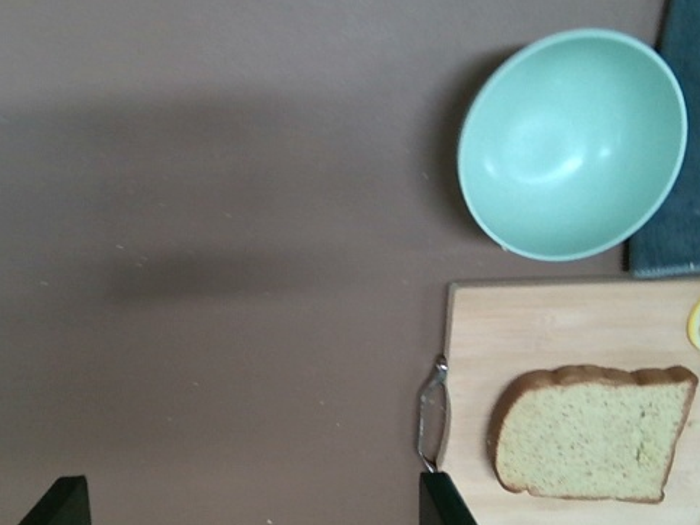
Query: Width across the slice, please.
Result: 143 millimeters
